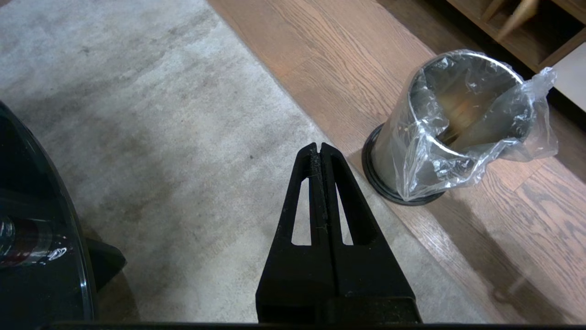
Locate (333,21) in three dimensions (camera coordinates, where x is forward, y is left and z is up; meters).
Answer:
(0.922, -0.128, 0.469)

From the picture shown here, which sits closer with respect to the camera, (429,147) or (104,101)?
(429,147)

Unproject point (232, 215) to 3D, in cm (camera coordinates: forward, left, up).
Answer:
(72.7, 14.8, -10.7)

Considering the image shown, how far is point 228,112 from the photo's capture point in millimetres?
819

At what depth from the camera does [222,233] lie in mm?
714

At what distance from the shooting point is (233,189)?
2.454 ft

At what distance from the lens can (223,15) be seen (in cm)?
93.8

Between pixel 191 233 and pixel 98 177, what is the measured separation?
0.973 feet

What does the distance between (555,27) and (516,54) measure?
0.348ft

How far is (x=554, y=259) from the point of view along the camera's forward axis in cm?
68.7

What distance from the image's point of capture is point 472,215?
72.3cm

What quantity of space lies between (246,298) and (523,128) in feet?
2.025

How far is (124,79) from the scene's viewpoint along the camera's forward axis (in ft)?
2.819

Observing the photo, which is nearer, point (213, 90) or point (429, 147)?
point (429, 147)

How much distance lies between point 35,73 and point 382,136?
101.0 cm

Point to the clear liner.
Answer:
[458,169]

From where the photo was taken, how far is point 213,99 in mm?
833

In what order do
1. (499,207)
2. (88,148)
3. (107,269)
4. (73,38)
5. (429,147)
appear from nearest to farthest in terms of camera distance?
1. (429,147)
2. (107,269)
3. (499,207)
4. (88,148)
5. (73,38)
